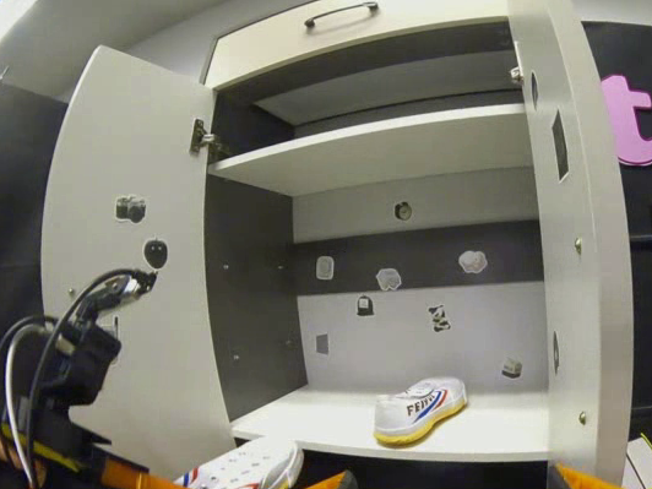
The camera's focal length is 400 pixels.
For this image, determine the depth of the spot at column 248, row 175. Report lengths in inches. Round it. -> 29in
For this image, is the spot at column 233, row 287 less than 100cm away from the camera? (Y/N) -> Y
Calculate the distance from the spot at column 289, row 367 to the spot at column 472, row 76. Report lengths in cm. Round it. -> 79cm
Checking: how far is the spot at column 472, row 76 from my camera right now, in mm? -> 661mm
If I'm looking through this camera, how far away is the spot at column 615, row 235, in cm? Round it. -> 14cm
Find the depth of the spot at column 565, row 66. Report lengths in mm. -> 148mm
